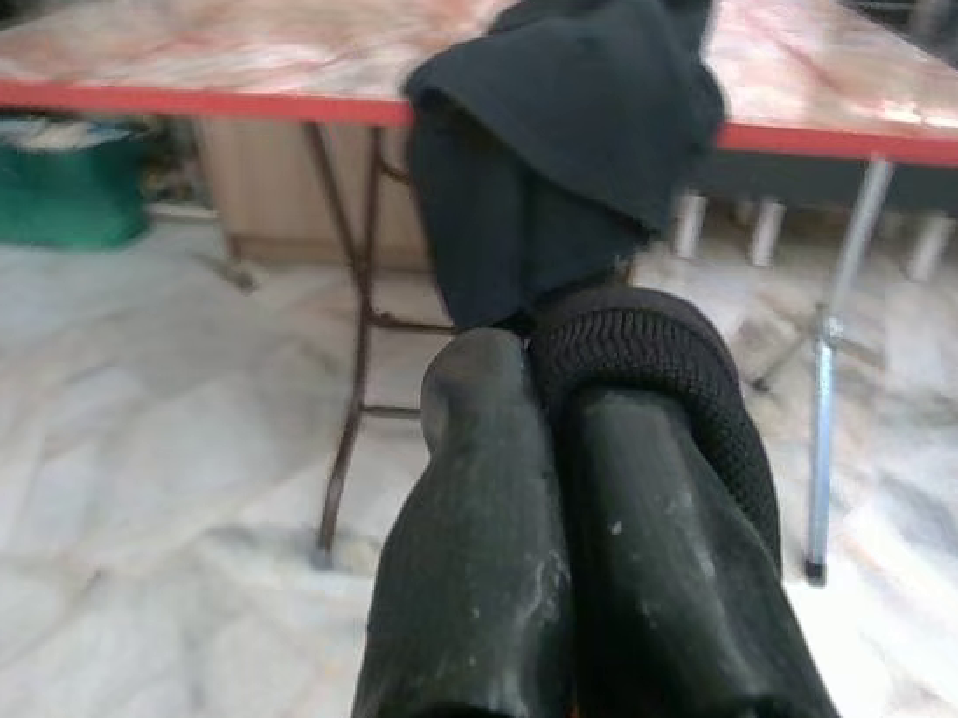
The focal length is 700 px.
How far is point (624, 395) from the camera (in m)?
0.075
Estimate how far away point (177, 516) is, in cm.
105.6
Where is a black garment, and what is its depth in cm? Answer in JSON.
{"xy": [560, 130], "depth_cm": 45.7}
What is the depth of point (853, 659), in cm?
91.4
